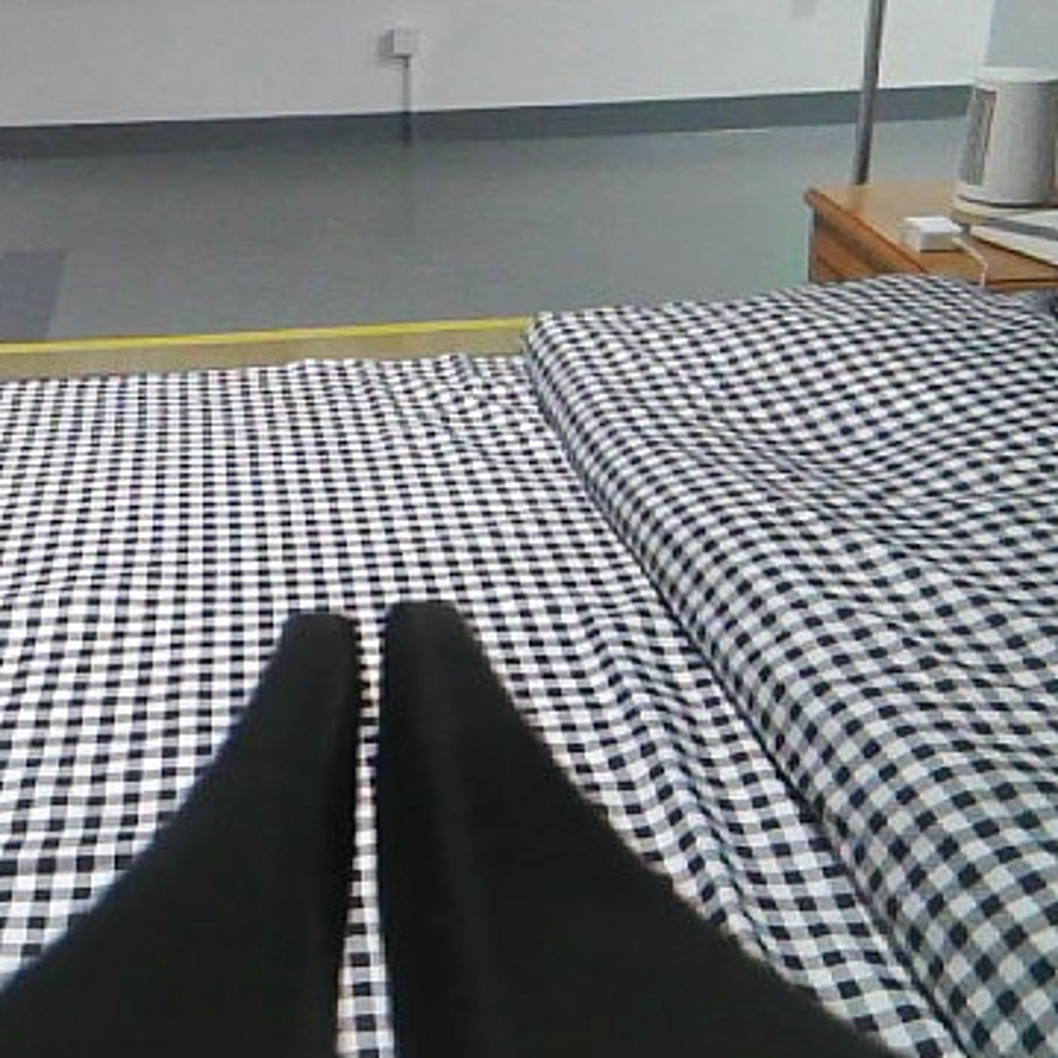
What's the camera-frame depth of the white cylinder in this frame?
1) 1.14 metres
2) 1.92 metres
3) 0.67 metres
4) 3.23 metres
2)
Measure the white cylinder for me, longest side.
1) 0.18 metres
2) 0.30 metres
1)
